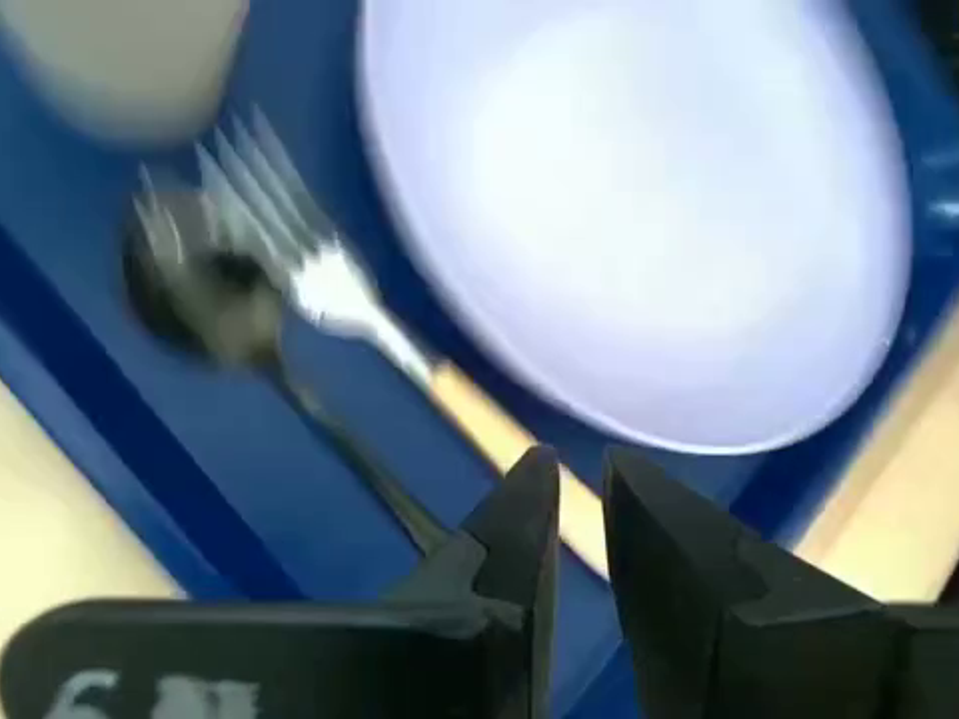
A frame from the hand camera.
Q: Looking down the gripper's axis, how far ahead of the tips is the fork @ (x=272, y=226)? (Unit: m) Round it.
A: Around 0.10 meters forward.
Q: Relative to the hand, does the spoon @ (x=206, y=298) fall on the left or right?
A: Looks like left.
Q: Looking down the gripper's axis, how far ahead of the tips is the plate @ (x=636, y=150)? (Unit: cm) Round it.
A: Roughly 18 centimeters.
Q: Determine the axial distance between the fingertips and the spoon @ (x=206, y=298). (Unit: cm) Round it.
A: 8 centimeters ahead.
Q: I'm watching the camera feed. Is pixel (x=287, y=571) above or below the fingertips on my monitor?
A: In the picture, pixel (x=287, y=571) is below the fingertips.
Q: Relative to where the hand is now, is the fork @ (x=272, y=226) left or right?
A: Going by the photo, left.
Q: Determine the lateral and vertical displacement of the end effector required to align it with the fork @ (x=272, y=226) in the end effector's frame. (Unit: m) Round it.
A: Move 0.08 meters left and 0.03 meters up.
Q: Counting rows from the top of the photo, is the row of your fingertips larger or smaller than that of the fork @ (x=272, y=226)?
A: The row number is larger for the fingertips.
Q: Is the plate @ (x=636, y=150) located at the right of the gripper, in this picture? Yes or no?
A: Yes
